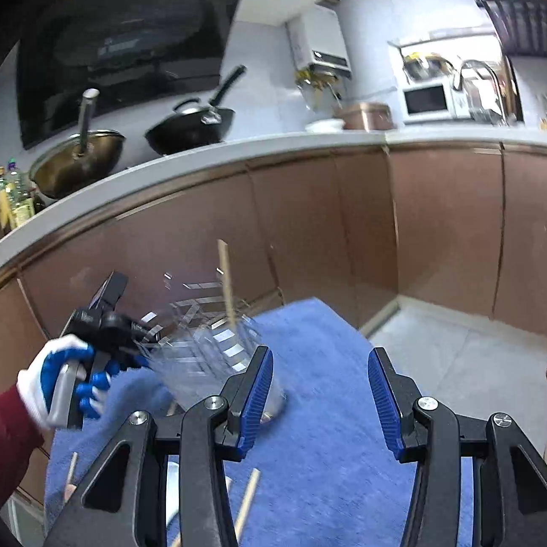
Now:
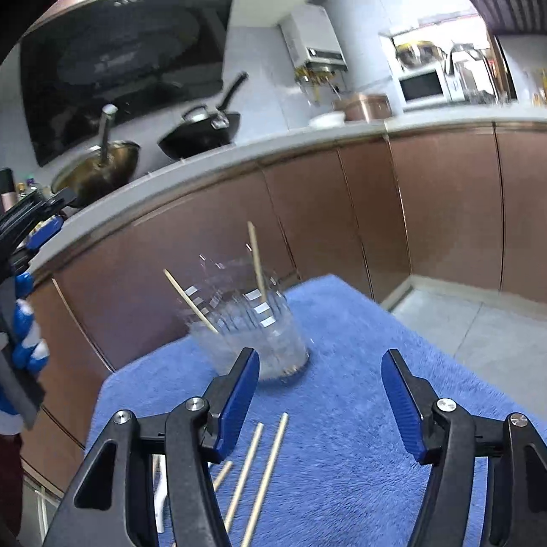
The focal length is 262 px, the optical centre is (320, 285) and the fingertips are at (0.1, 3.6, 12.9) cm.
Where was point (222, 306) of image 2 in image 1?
[187, 333]
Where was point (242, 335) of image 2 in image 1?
[212, 366]
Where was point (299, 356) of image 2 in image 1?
[275, 401]
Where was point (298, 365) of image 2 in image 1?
[273, 412]
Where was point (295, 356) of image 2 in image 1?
[270, 401]
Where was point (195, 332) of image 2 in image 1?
[158, 362]
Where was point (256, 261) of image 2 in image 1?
[226, 284]
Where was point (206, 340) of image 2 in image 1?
[170, 370]
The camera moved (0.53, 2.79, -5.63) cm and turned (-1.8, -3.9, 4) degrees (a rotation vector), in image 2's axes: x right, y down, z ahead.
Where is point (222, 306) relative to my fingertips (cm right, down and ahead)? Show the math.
In image 1: (187, 333)
Lens distortion: too large to triangulate
Depth by eye ≈ 29.4 cm
Right of the camera ≈ -11.7 cm
Down from the camera ≈ 2.4 cm
From the fingertips = (right, down, depth) − fingertips = (-11.7, 2.4, 29.4) − (0.1, 3.6, 12.9) = (-11.8, -1.2, 16.5) cm
Would closing now pinch that exact spot? no
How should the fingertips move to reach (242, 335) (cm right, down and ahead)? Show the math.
In image 1: (212, 366)
Lens distortion: too large to triangulate
Depth by eye ≈ 29.7 cm
Right of the camera ≈ -9.2 cm
Down from the camera ≈ 5.9 cm
From the fingertips = (right, down, depth) − fingertips = (-9.2, 5.9, 29.7) − (0.1, 3.6, 12.9) = (-9.3, 2.3, 16.8) cm
Would closing now pinch that exact spot? no
